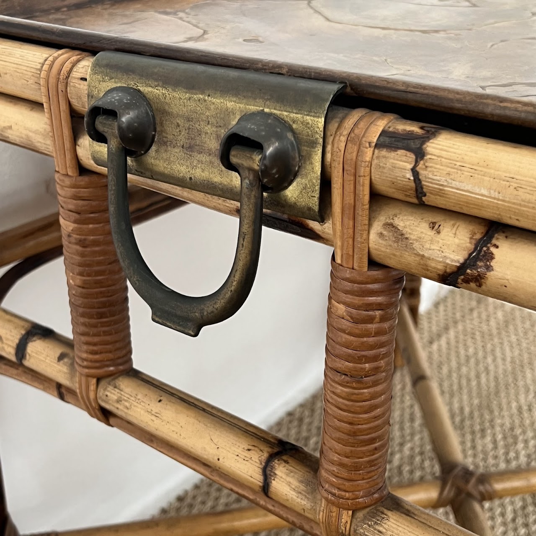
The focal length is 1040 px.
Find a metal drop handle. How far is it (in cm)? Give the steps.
Position in the image: (255, 179)
Endpoints: (139, 91), (221, 321)
Size in the image = √((221 − 139)² + (321 − 91)²) = 244 px
Real size ≈ 9.1 cm
Distance from the camera = focal length × real size / size in the image = 1040 × 9.1 / 244 = 38.8 cm
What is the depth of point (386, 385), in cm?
40.3
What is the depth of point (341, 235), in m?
0.37
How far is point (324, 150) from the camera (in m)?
0.37
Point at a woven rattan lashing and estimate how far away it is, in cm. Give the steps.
Position in the image: (86, 248)
Endpoints: (57, 52), (105, 422)
Size in the image = √((105 − 57)² + (422 − 52)²) = 373 px
Real size ≈ 16.8 cm
Distance from the camera = focal length × real size / size in the image = 1040 × 16.8 / 373 = 46.8 cm
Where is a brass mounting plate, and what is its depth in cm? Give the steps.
Position in the image: (212, 116)
Endpoints: (87, 84), (321, 153)
Size in the image = √((321 − 87)² + (153 − 84)²) = 244 px
Real size ≈ 9.1 cm
Distance from the camera = focal length × real size / size in the image = 1040 × 9.1 / 244 = 38.8 cm
